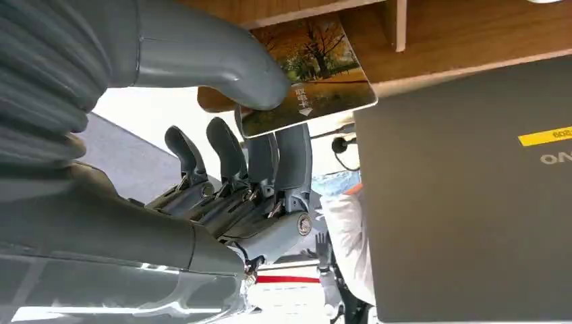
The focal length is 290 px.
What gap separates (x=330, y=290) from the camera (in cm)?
170.5

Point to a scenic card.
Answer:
(313, 71)

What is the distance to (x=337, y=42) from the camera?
14.1 centimetres
